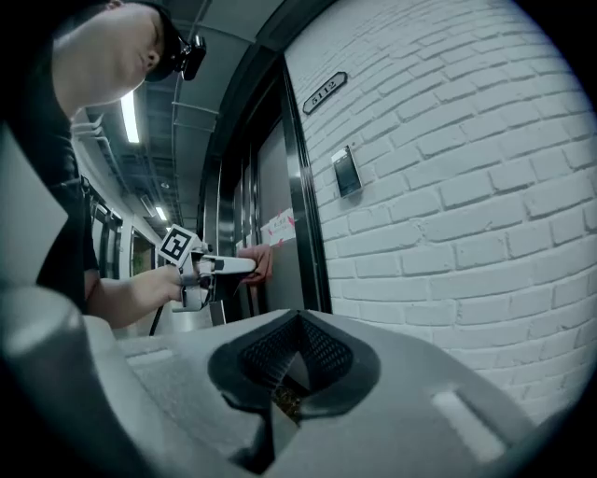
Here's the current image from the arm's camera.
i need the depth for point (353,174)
36.2 cm
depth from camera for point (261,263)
25.9 cm
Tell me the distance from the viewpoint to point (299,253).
51.2 cm
